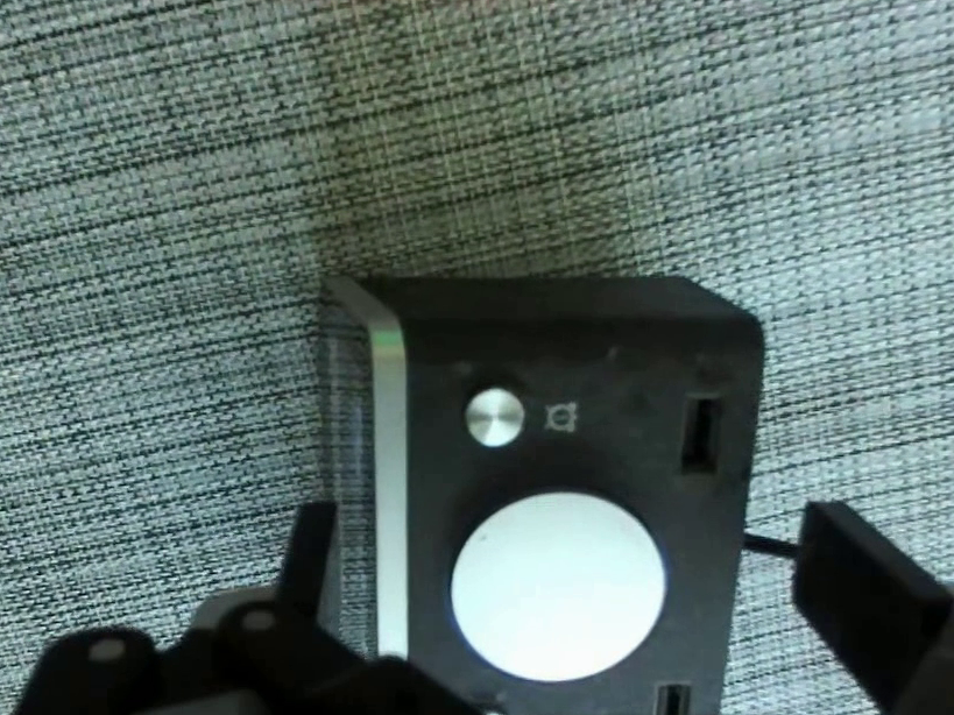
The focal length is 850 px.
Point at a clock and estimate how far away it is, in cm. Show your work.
Pixel: (552, 475)
Opposite edges: (376, 503), (746, 504)
Size in pixels = sqrt((746 - 376)^2 + (504 - 503)^2) = 370 px
Physical size ≈ 6.8 cm
Depth = focal length * physical size / size in pixels = 850 * 6.8 / 370 = 15.6 cm
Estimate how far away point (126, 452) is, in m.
0.22
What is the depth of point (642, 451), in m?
0.15
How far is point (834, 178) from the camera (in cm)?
20.2
